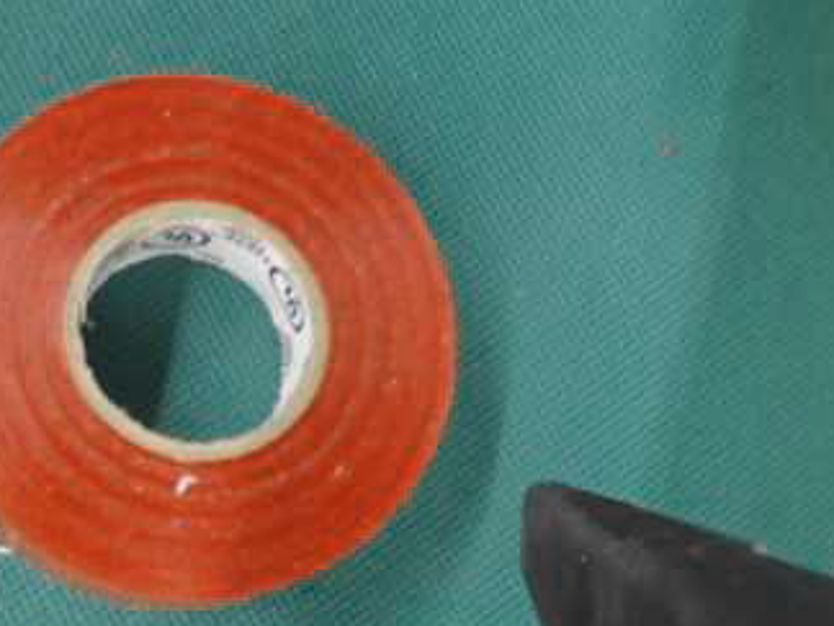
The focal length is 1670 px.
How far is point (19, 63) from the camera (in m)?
0.251
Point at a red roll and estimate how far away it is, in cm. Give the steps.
Pixel: (207, 168)
Opposite edges: (189, 75), (189, 606)
Apparent size = 606 − 75 = 531 px
Real size ≈ 7.4 cm
Distance = focal length × real size ÷ apparent size = 1670 × 7.4 ÷ 531 = 23.3 cm
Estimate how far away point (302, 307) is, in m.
0.236
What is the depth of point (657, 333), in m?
0.262
